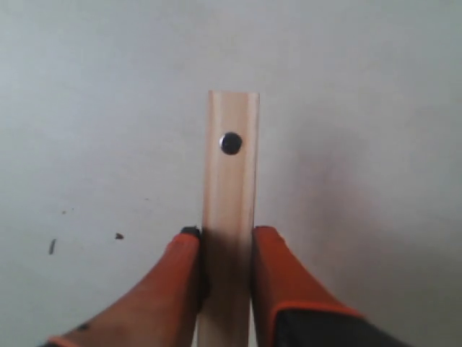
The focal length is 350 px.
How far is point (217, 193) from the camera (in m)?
0.10
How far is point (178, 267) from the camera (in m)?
0.09
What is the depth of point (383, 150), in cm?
17.6
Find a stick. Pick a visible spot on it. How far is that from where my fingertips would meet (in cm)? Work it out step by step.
Where the fingertips would meet: at (228, 253), depth ≈ 12.0 cm
Stick: at (233, 111), depth ≈ 10.3 cm
Forward = object depth − fingertip depth = 10.3 − 12.0 = -1.7 cm
Right of the fingertips ≈ 0.2 cm
Down from the fingertips ≈ -4.6 cm
Distance = √(forward² + right² + down²) = √((-1.7)² + 0.2² + (-4.6)²) = 4.9 cm
